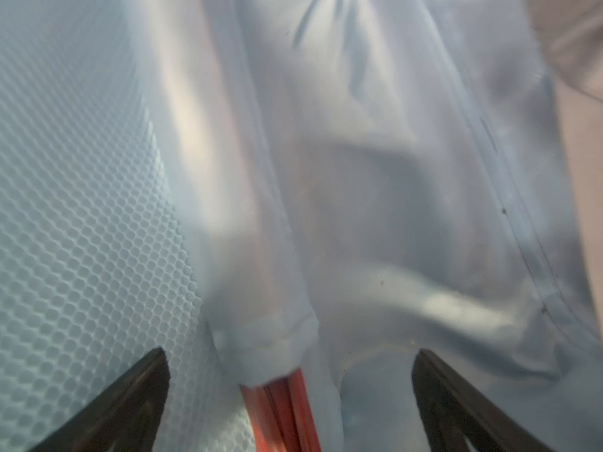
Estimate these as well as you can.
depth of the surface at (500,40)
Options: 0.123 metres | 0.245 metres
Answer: 0.245 metres
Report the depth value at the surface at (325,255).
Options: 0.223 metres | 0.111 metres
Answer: 0.223 metres
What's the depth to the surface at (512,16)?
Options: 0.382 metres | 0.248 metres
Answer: 0.248 metres
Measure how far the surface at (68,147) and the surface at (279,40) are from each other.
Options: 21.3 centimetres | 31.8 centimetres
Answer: 21.3 centimetres
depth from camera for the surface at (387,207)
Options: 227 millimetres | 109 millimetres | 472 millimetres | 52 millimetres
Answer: 227 millimetres
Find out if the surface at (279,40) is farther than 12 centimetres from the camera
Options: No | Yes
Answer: Yes
